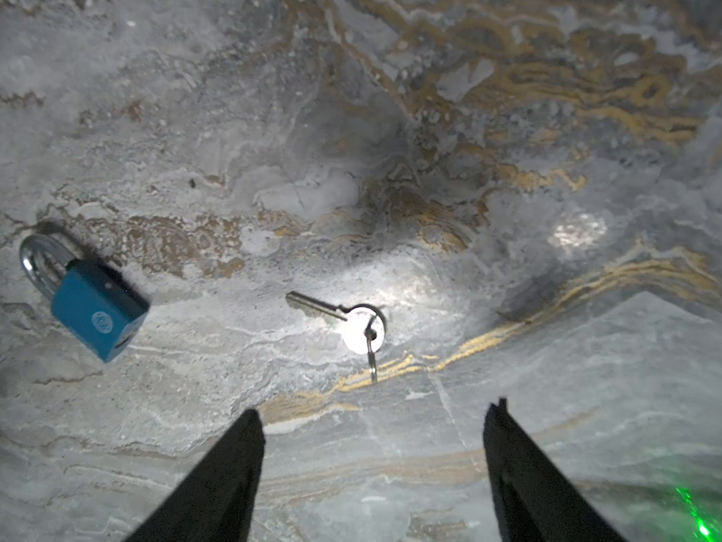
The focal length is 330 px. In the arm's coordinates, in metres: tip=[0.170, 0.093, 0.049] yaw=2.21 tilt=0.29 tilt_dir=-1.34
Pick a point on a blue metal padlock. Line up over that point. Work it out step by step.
Blue metal padlock: pixel (94, 306)
Going straight down, the gripper lands at: (397, 336)
Gap right in the image ≈ -0.135 m
Gap up in the image ≈ 0.001 m
Image right, in the arm's axes = (cos(yaw), sin(yaw)) = (cos(2.21), sin(2.21)) = (-0.597, 0.803)
Image up, in the arm's axes = (-sin(yaw), cos(yaw)) = (-0.803, -0.597)
Move = gap right * image right + gap up * image up = -0.135 * (-0.597, 0.803) + 0.001 * (-0.803, -0.597) = (0.080, -0.109) m
New position = tip + move = (0.170, 0.093) + (0.080, -0.109) = (0.250, -0.016) m
Distance to move = sqrt(0.080^2 + (-0.109)^2) = 0.135 m
Already lined up (within 0.02 m)? 0.135 >= 0.02, so no
